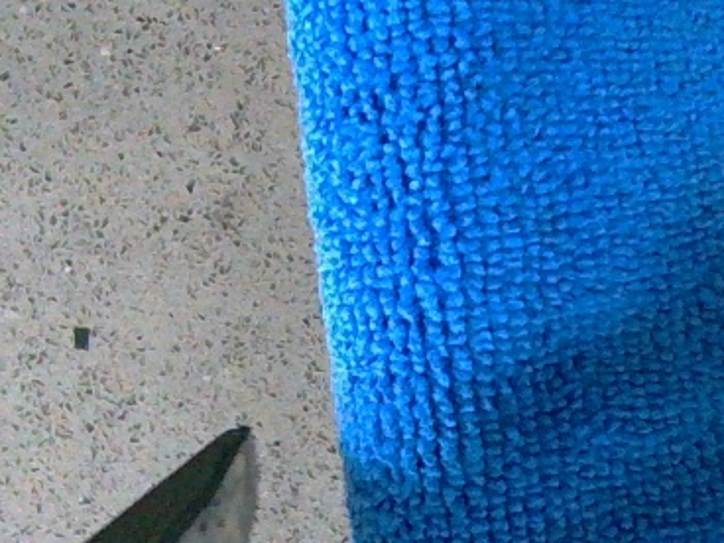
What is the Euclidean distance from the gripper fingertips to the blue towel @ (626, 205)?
3.5 cm

